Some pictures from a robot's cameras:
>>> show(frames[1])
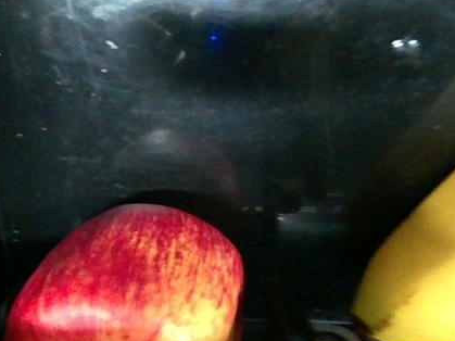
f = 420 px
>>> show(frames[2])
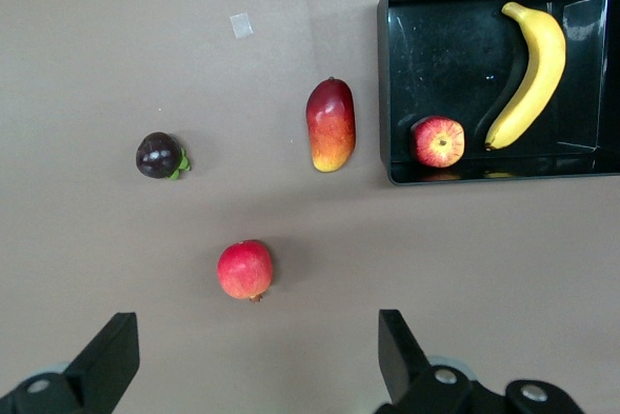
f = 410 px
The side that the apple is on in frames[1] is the left.
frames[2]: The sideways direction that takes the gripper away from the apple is left.
